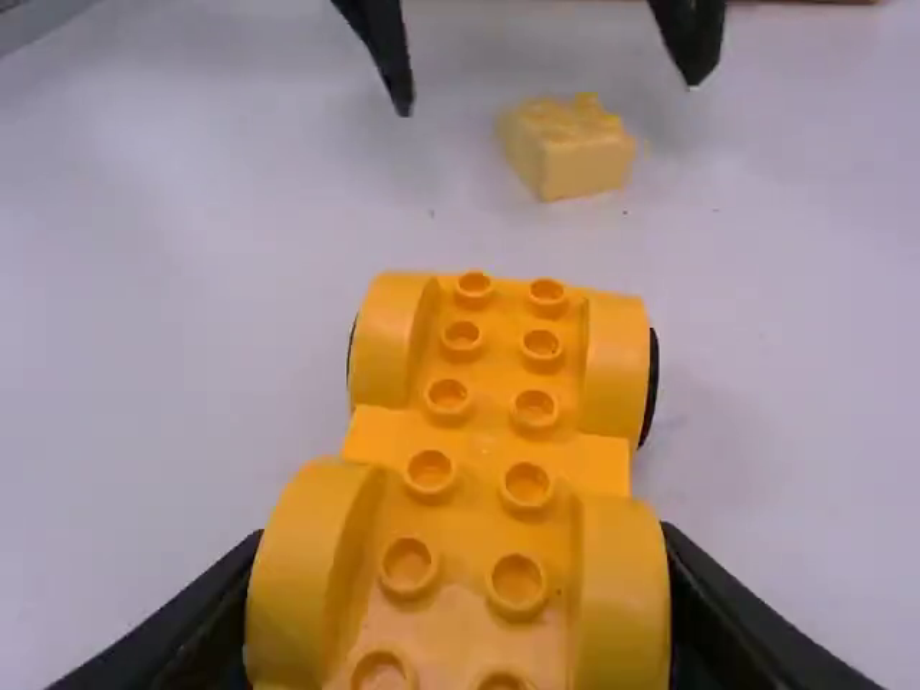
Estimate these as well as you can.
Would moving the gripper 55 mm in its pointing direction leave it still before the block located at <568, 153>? Yes
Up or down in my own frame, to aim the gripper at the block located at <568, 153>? Up
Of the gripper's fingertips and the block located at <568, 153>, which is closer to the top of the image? The block located at <568, 153>
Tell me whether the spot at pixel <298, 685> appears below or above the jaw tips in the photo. Below
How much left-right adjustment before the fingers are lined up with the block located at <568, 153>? Right: 3.4 cm
